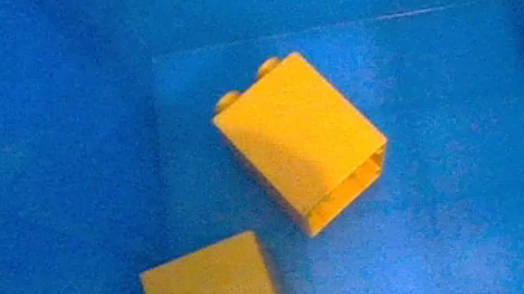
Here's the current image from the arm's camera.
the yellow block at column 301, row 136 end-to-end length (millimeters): 48
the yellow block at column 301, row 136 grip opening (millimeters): 32
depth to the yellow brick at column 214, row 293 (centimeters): 15.6
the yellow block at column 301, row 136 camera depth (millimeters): 166
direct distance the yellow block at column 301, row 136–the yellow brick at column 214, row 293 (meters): 0.048
